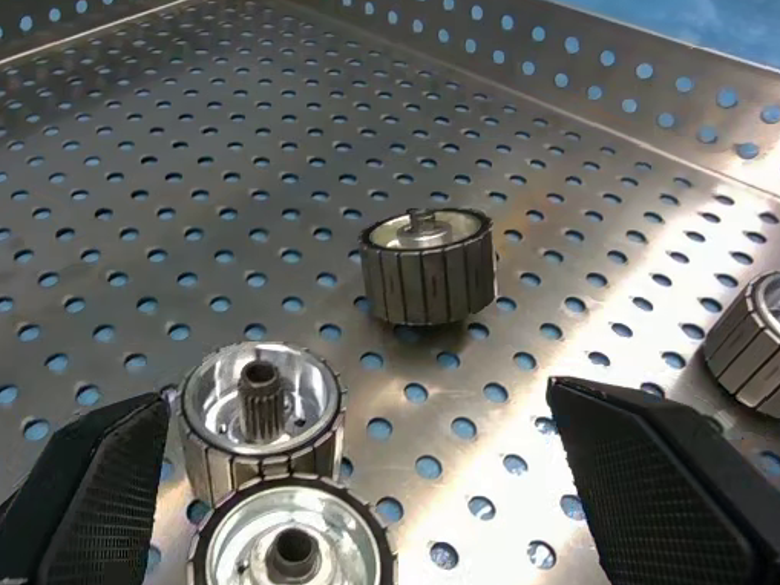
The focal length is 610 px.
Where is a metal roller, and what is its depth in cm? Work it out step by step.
Pixel: (428, 259)
Endpoints: (364, 270), (494, 264)
Apparent size = sqrt((494 - 364)^2 + (270 - 264)^2) = 130 px
Actual size ≈ 3.9 cm
Distance from the camera = focal length * actual size / apparent size = 610 * 3.9 / 130 = 18.3 cm
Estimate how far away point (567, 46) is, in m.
0.272
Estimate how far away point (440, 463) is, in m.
0.166
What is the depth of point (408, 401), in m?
0.180
